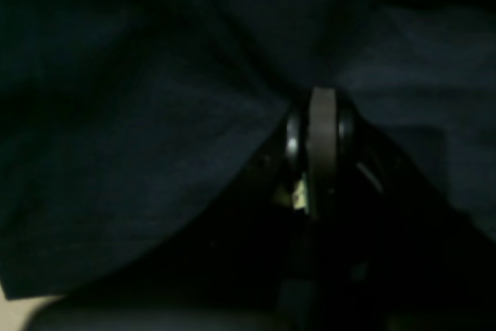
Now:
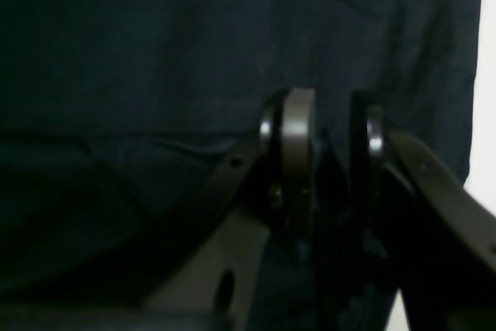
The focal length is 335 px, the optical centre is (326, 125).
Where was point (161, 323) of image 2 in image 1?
on the gripper
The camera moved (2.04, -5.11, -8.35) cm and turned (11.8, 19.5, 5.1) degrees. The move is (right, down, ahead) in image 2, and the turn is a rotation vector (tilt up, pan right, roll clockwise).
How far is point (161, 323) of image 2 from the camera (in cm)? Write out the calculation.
In image 1: it moves with the camera, so can't triangulate
Depth by eye ≈ 3.5 cm
